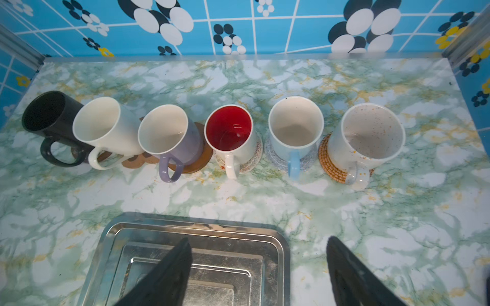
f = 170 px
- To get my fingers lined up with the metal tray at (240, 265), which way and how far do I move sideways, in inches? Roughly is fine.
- My estimate is 1 in to the left.
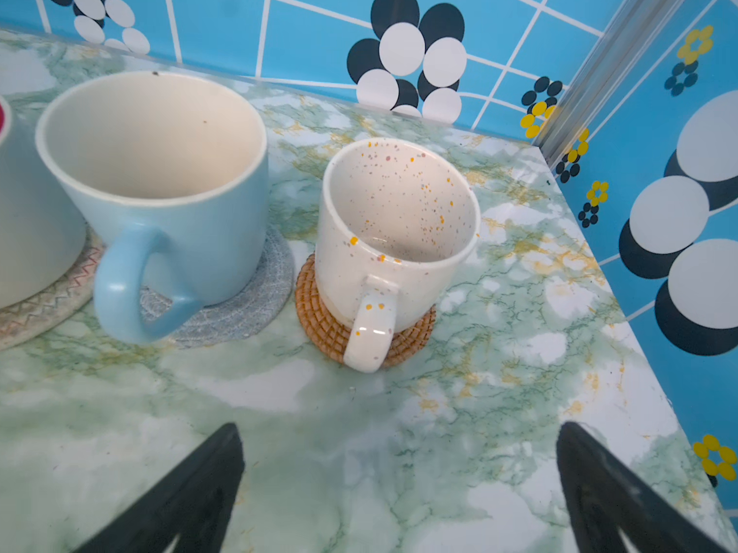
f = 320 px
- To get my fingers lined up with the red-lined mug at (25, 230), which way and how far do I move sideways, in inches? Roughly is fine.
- My estimate is 7 in to the left.
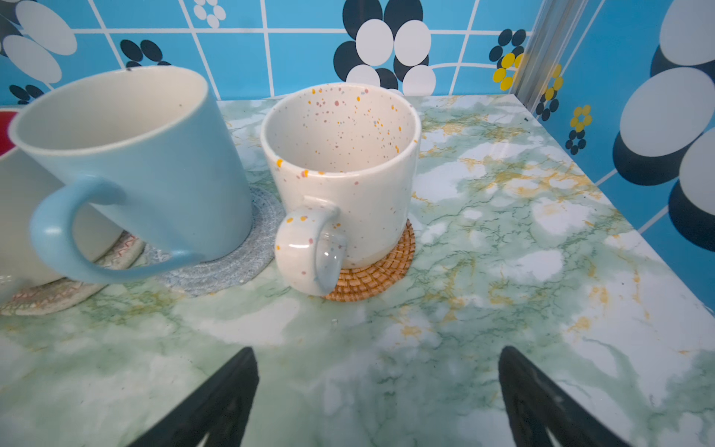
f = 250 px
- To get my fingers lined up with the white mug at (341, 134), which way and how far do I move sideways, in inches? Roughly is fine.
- My estimate is 1 in to the left.
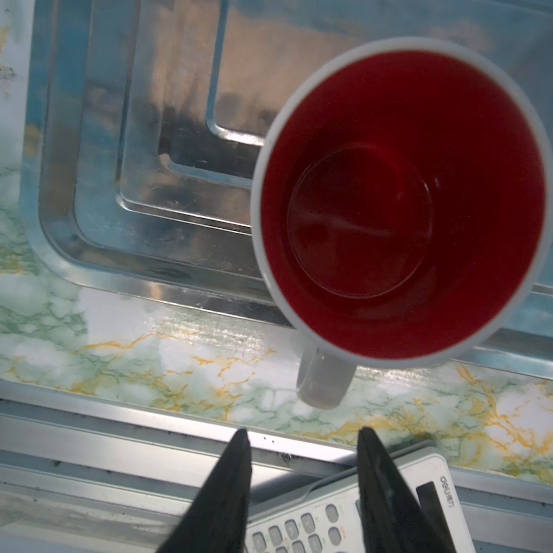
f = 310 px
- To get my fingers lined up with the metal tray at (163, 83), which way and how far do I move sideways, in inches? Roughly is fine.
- My estimate is 3 in to the left.
